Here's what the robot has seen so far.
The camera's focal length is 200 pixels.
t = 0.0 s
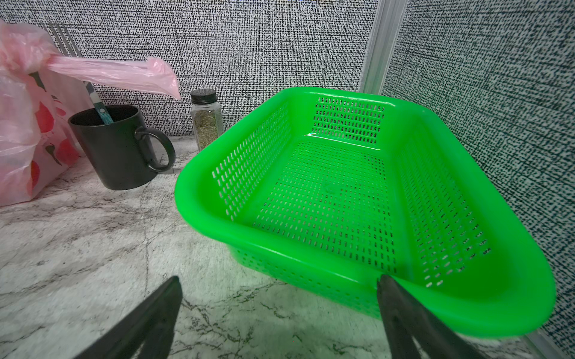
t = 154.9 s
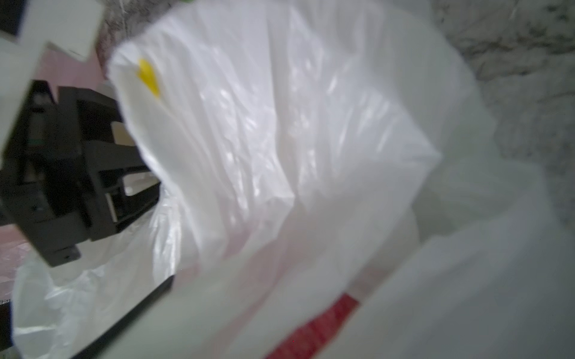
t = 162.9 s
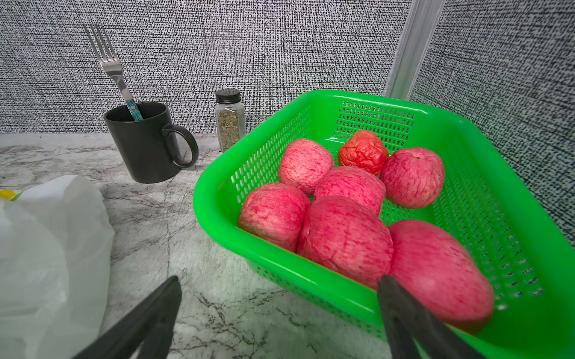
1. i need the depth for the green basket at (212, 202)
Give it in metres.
Somewhere near 0.159 meters.
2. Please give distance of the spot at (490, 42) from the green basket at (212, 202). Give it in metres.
My estimate is 0.431 meters.
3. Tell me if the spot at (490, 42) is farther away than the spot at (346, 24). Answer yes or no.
No
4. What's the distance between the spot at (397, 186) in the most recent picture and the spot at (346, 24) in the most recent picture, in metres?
0.320 meters or so.
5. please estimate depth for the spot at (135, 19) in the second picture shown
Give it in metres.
Maybe 0.267 meters.
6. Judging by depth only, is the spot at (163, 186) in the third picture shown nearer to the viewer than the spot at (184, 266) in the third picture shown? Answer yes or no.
No
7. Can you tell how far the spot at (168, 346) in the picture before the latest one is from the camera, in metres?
The camera is 0.080 meters from the spot at (168, 346) in the picture before the latest one.
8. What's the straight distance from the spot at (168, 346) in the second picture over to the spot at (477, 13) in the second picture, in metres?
They're about 0.203 meters apart.
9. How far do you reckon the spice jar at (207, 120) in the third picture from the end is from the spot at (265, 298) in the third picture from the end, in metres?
Somewhere around 0.281 meters.
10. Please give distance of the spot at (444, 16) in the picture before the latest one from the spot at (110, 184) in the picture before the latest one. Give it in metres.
Roughly 0.207 meters in a straight line.
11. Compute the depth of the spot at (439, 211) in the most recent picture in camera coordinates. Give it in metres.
Approximately 0.260 meters.
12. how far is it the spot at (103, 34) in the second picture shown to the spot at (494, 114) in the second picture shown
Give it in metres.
0.467 meters or so.
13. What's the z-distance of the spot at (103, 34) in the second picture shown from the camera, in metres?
Its depth is about 0.310 meters.
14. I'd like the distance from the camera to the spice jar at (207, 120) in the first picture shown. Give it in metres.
0.355 meters from the camera.
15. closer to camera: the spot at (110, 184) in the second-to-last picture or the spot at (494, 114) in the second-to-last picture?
The spot at (494, 114) in the second-to-last picture is nearer the lens.
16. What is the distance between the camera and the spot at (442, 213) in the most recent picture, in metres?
Close to 0.254 meters.
